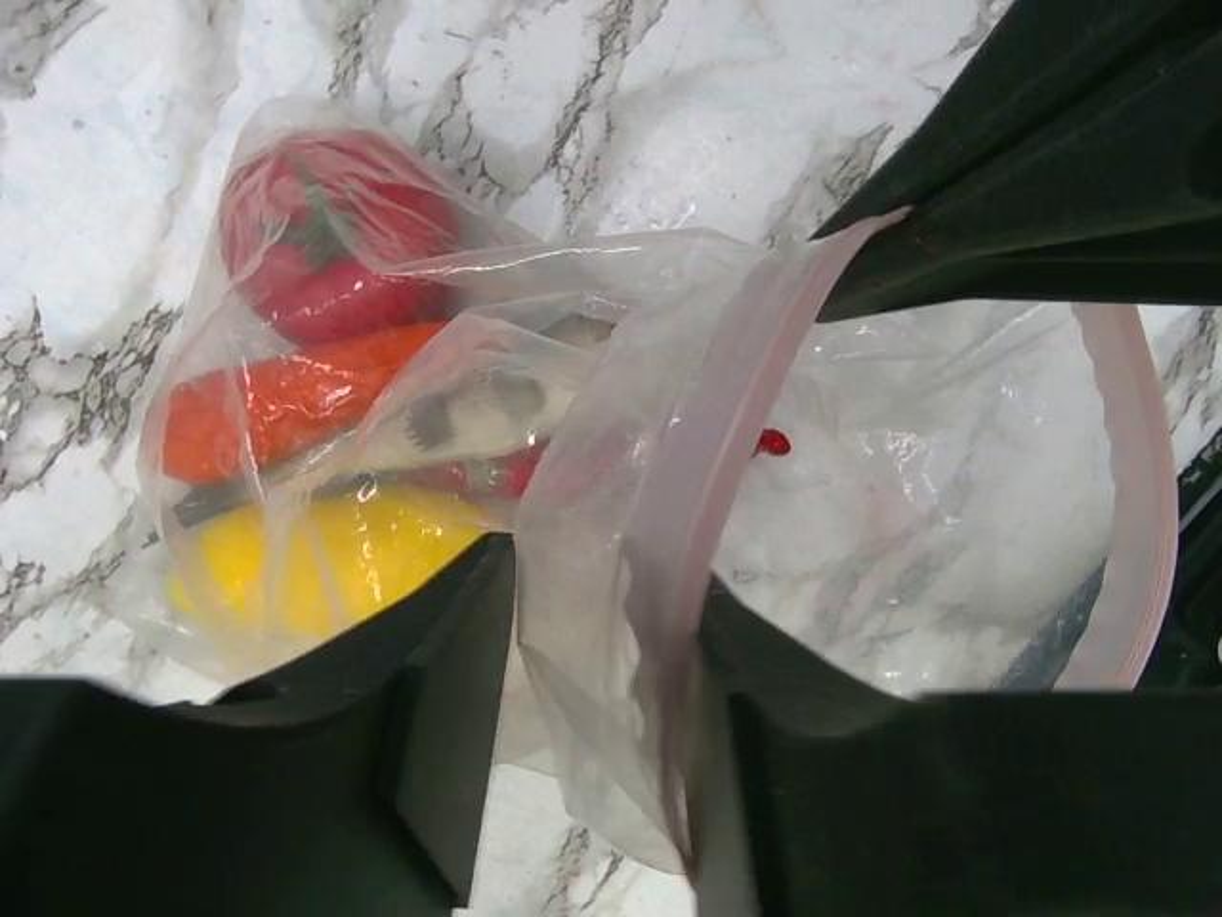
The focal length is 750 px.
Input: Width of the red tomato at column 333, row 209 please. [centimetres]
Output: 8.2
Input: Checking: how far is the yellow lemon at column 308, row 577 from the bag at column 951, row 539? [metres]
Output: 0.269
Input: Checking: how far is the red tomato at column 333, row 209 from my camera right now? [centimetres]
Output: 24.3
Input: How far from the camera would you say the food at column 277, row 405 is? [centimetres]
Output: 24.9
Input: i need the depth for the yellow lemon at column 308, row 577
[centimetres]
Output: 25.8
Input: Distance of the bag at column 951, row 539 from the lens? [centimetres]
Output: 33.5
